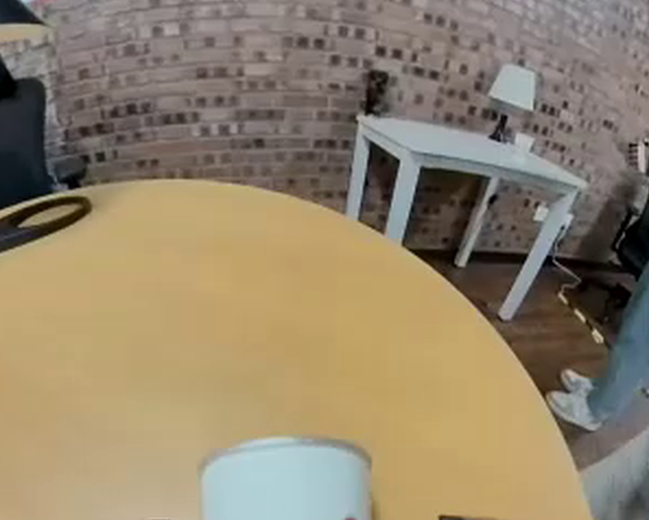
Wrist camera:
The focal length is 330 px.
Q1. Determine the distance from the point at (x=274, y=73) to the point at (x=138, y=169).
(A) 3.2m
(B) 0.7m
(C) 6.8m
(D) 1.5m
A1. (B) 0.7m

Q2. Okay, how far behind the point at (x=296, y=116) does the point at (x=549, y=258) sit?
(A) 1.1m
(B) 0.5m
(C) 0.7m
A2. (C) 0.7m

Q3. the point at (x=178, y=125) or the point at (x=79, y=256) nearer to camera
(A) the point at (x=178, y=125)
(B) the point at (x=79, y=256)
A3. (B) the point at (x=79, y=256)

Q4. camera to the point at (x=272, y=453) distance pls
No need to be exact.
A4. 0.1m.

Q5. The point at (x=138, y=169) is how far from the camera?
(A) 0.8m
(B) 2.5m
(C) 1.4m
A5. (C) 1.4m

Q6. Let me know the depth of the point at (x=274, y=73).
(A) 1.3m
(B) 3.9m
(C) 1.9m
(D) 2.7m
A6. (A) 1.3m

Q7. Straight-line distance, the point at (x=296, y=116) to the point at (x=178, y=125)?
(A) 0.5m
(B) 0.3m
(C) 1.1m
(D) 0.7m
A7. (A) 0.5m

